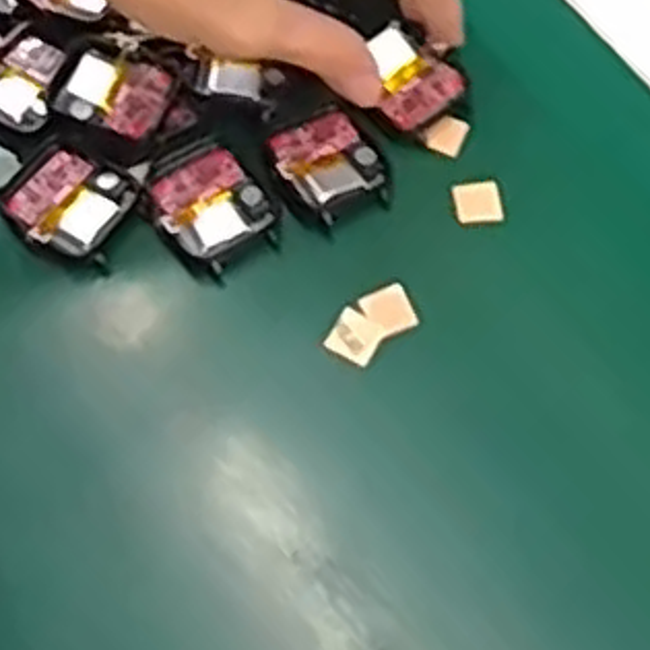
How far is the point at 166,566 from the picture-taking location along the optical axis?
0.371 metres

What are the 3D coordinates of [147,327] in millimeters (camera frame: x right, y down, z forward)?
(-58, 0, 396)

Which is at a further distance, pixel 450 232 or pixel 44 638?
pixel 450 232

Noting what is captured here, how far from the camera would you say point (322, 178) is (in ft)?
1.330

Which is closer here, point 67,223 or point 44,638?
point 44,638

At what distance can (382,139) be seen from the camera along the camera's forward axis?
419mm

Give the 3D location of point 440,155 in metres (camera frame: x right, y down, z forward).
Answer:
(0.041, -0.060, 0.421)

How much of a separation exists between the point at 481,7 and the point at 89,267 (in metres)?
0.180

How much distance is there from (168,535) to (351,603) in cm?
5.9

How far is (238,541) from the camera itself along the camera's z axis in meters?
0.371

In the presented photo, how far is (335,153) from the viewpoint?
414mm

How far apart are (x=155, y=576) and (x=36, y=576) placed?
1.44 inches

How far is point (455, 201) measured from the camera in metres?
0.414

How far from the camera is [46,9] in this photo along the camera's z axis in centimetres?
43.3

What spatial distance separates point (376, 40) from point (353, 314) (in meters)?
0.104

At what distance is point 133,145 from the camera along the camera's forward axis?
414 mm

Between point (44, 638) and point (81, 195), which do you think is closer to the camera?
point (44, 638)

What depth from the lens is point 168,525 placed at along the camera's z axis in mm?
375

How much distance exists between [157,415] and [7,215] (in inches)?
3.57

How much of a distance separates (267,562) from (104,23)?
7.88 inches

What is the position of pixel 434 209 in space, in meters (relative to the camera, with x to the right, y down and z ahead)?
(0.038, -0.040, 0.413)
